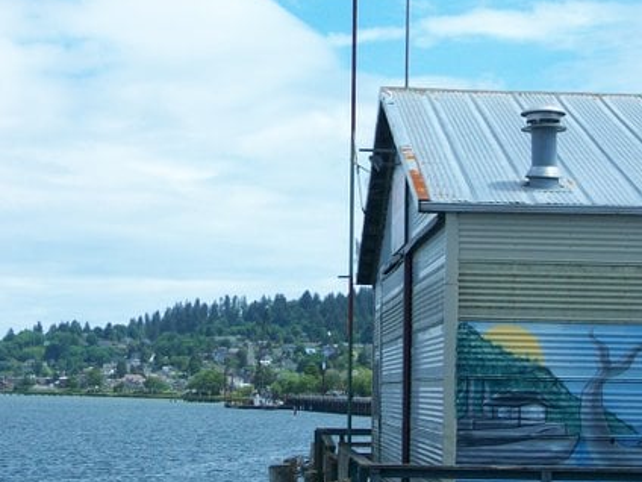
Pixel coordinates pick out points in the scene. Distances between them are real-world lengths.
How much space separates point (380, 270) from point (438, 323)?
8215 millimetres

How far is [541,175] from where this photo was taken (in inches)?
661

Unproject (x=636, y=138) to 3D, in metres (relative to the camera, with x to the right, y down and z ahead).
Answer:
(4.12, -1.33, 19.33)

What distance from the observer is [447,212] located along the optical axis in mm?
15953

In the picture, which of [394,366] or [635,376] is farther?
[394,366]

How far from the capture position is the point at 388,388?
22850 millimetres

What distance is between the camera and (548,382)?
16.0 meters

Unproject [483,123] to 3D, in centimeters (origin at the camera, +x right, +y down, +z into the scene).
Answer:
(218, -157, 1993)

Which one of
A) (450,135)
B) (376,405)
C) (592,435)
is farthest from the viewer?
(376,405)

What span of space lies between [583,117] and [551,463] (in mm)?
6158

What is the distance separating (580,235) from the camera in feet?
53.0

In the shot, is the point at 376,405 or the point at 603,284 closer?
the point at 603,284

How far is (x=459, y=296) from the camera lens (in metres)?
16.1

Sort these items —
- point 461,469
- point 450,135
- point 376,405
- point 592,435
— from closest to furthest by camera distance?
1. point 461,469
2. point 592,435
3. point 450,135
4. point 376,405

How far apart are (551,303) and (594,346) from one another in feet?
2.13

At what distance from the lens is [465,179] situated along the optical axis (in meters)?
16.9

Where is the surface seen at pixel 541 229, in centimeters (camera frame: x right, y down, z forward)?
(239, -12, 1612)

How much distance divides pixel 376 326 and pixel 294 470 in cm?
493

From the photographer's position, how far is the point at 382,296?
2450 centimetres

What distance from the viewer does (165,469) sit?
73.2m

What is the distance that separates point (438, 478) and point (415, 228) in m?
5.76

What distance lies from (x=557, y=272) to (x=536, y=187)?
43.7 inches
